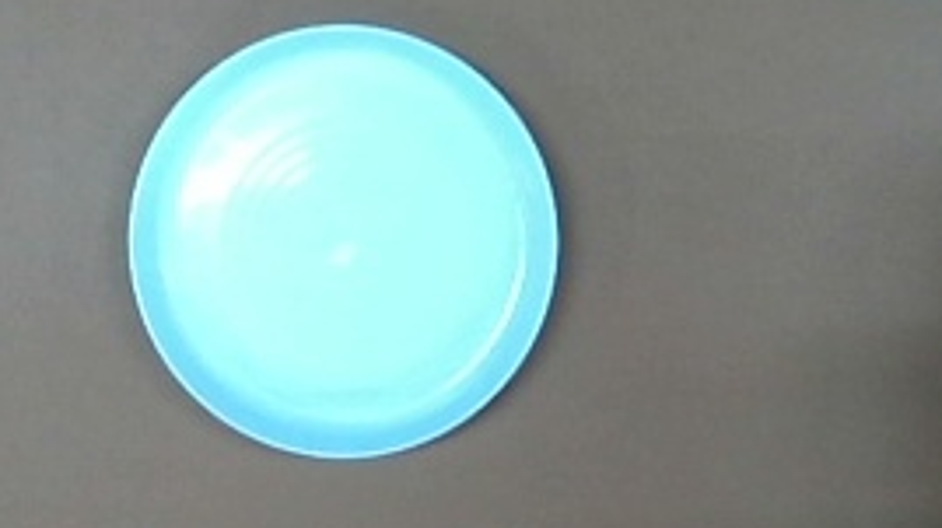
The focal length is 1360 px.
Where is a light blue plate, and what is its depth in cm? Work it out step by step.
Position in the image: (344, 215)
Endpoints: (343, 26), (343, 456)
Size in the image = 456 - 26 = 430 px
Actual size ≈ 18.5 cm
Depth = focal length × actual size / size in the image = 1360 × 18.5 / 430 = 58.5 cm
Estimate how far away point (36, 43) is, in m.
0.60
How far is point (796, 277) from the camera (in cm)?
59.1
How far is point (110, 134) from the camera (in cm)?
60.2
